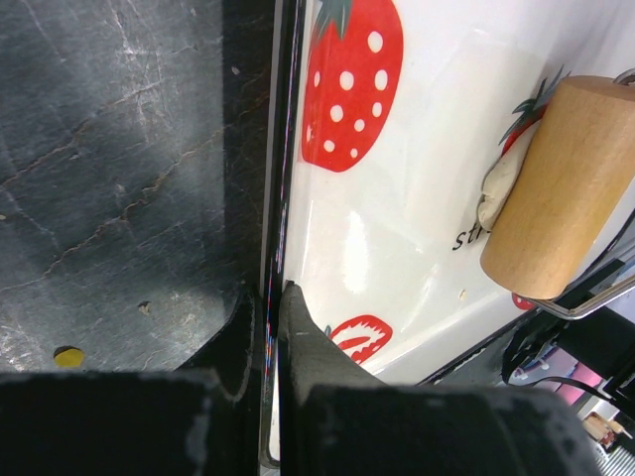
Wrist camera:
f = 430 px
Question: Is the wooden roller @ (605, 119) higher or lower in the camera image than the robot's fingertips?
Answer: Higher.

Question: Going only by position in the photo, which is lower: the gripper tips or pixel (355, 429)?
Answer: Pixel (355, 429).

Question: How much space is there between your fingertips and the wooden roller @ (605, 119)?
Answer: 14.5 cm.

